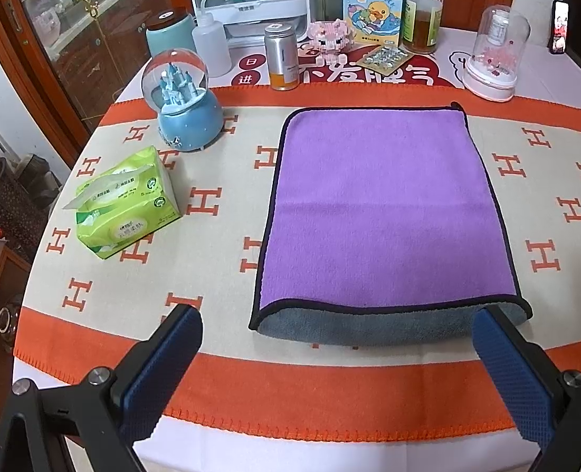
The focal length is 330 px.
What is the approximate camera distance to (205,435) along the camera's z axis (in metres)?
0.27

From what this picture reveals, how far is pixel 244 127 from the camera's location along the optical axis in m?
0.48

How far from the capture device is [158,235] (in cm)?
40.0

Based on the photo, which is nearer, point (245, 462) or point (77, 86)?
point (245, 462)

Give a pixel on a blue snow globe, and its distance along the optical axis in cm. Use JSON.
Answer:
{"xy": [186, 107], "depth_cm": 41.0}

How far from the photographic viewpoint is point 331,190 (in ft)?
1.29

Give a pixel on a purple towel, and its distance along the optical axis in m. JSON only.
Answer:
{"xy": [383, 207], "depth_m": 0.373}

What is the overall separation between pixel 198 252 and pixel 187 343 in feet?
0.94

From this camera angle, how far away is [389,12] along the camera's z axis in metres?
0.51

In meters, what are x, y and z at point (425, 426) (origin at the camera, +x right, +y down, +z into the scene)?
(0.121, 0.185, 0.251)

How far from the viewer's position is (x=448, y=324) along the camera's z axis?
0.928 feet

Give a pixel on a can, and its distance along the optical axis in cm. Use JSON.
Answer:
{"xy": [282, 57], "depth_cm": 46.4}

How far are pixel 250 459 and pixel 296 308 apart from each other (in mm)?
161

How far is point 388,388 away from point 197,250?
0.858 ft

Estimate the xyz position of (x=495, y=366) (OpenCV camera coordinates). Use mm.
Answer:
(65, 45, 85)

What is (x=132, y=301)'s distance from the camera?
1.171ft

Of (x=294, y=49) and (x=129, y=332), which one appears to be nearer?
(x=129, y=332)

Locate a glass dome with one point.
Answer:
(494, 54)

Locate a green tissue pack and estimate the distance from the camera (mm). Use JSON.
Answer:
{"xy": [125, 202], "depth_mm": 357}

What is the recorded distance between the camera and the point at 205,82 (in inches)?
15.99

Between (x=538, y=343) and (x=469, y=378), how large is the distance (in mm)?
95

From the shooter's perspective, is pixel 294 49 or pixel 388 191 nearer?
pixel 388 191
